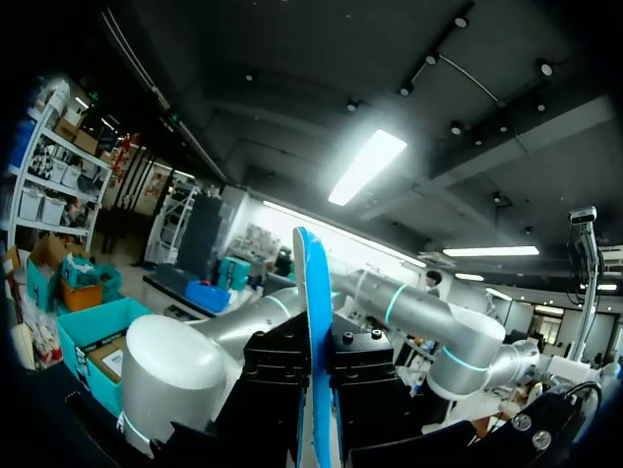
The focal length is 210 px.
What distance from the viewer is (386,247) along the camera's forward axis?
14.922 ft

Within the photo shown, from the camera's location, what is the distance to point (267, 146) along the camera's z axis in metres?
3.27

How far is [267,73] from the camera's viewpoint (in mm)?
1764

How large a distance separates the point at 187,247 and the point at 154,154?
2.61 metres

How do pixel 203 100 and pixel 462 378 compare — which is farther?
pixel 203 100

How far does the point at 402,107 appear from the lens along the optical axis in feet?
5.42

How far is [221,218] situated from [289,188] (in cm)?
293.6

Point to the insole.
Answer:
(312, 334)

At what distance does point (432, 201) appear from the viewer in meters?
2.88

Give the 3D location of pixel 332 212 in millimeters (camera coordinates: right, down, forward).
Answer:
(443, -466, 4451)

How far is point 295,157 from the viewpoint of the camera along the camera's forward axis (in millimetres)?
3295

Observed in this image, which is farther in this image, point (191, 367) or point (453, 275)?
point (453, 275)

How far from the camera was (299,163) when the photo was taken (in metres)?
3.43

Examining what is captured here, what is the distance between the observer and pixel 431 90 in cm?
127.1

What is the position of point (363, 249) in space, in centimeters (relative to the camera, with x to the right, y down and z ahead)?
(119.2, 35.8, 465.4)

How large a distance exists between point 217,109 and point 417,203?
3612mm

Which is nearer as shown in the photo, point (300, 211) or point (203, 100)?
point (203, 100)

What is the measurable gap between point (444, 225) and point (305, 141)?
9.592 feet
